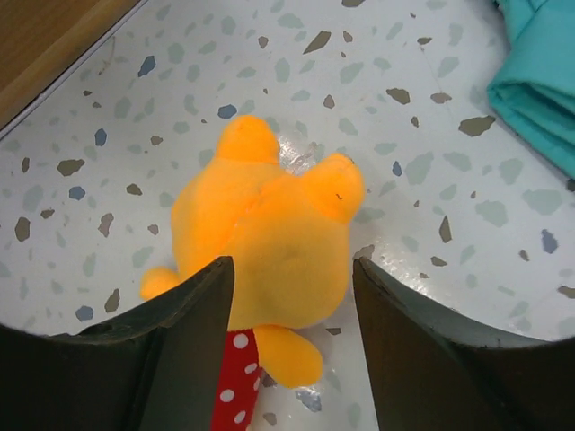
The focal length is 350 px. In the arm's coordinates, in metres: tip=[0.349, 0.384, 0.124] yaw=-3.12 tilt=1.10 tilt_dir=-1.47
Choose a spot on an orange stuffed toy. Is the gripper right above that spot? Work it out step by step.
Orange stuffed toy: pixel (280, 222)
Going straight down, the gripper lands at: (302, 269)
Gap right in the picture ~ -0.010 m
Gap up in the picture ~ 0.023 m
Picture right, in the arm's axes = (cos(yaw), sin(yaw)) = (cos(-3.12), sin(-3.12)) = (-1.000, -0.022)
Picture up, in the arm's axes = (-sin(yaw), cos(yaw)) = (0.022, -1.000)
Move = gap right * picture right + gap up * picture up = -0.010 * (-1.000, -0.022) + 0.023 * (0.022, -1.000) = (0.011, -0.023) m
Goal = tip + move = (0.349, 0.384) + (0.011, -0.023) = (0.360, 0.361) m
Length of the move = sqrt(0.011**2 + (-0.023)**2) = 0.025 m
Lined up (within 0.02 m)? 0.025 >= 0.02, so no
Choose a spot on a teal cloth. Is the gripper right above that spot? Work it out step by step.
Teal cloth: pixel (532, 90)
Going straight down, the gripper lands at: (302, 269)
Gap right in the picture ~ 0.143 m
Gap up in the picture ~ 0.115 m
Picture right, in the arm's axes = (cos(yaw), sin(yaw)) = (cos(-3.12), sin(-3.12)) = (-1.000, -0.022)
Picture up, in the arm's axes = (-sin(yaw), cos(yaw)) = (0.022, -1.000)
Move = gap right * picture right + gap up * picture up = 0.143 * (-1.000, -0.022) + 0.115 * (0.022, -1.000) = (-0.140, -0.118) m
Goal = tip + move = (0.349, 0.384) + (-0.140, -0.118) = (0.209, 0.266) m
Length of the move = sqrt((-0.140)**2 + (-0.118)**2) = 0.183 m
Lined up (within 0.02 m)? 0.183 >= 0.02, so no
